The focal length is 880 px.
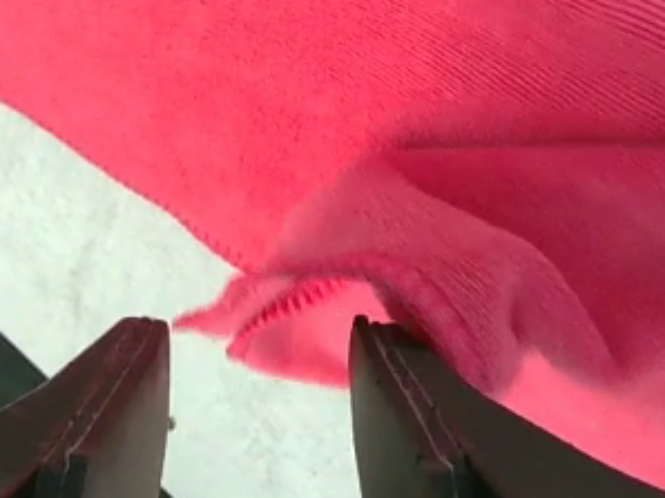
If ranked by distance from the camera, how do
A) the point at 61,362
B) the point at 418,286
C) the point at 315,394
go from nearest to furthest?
1. the point at 418,286
2. the point at 315,394
3. the point at 61,362

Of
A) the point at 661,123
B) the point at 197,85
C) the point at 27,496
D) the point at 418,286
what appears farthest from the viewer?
the point at 197,85

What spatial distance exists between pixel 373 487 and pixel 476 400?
0.095ft

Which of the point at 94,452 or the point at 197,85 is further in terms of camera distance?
the point at 197,85

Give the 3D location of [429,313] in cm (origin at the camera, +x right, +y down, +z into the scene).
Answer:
(1.5, 1.0, 13.8)

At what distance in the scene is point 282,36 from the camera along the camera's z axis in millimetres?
201

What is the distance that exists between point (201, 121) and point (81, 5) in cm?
4.7

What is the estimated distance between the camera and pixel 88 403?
0.325 feet

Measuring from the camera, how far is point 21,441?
0.088 meters

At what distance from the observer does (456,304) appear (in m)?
0.142

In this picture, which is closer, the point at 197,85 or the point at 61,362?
the point at 197,85

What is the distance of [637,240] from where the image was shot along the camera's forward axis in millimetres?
168

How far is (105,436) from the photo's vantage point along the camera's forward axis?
9.3 cm

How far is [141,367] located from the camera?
0.118 meters

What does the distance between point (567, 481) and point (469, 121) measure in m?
0.116

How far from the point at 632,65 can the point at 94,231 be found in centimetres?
21.1

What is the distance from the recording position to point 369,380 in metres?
0.128

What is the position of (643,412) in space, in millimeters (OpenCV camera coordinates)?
(65, 34, 192)

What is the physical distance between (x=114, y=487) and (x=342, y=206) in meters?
0.095

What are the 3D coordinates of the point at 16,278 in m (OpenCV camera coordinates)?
(-0.140, 0.013, 0.381)

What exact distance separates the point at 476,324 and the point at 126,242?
191 millimetres

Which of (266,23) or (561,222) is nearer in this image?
(561,222)

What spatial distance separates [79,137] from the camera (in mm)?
277
